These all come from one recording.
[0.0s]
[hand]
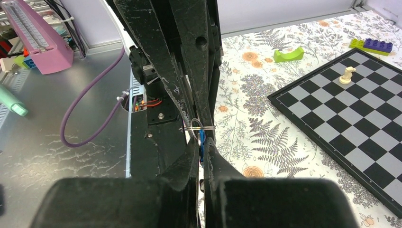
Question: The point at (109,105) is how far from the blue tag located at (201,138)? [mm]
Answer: 461 mm

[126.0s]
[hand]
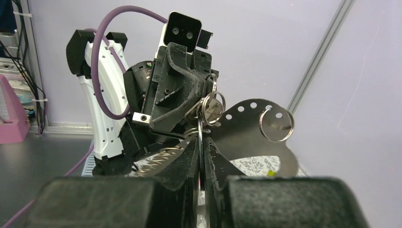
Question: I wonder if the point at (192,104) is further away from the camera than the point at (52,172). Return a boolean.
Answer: false

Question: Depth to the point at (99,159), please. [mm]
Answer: 477 mm

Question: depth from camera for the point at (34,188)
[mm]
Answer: 530 mm

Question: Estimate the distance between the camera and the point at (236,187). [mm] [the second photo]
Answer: 33 mm

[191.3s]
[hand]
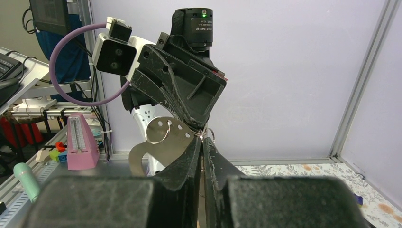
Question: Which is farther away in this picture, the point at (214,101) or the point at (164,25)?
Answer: the point at (164,25)

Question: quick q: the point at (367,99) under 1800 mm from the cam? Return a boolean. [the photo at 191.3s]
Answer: true

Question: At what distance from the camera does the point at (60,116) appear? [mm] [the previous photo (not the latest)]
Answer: 736 mm

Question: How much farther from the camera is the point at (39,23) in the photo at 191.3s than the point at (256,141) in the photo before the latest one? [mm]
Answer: 467 mm

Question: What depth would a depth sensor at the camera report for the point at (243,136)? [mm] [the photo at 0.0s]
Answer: 443 mm

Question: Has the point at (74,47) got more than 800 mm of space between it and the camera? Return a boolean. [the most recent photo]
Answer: true

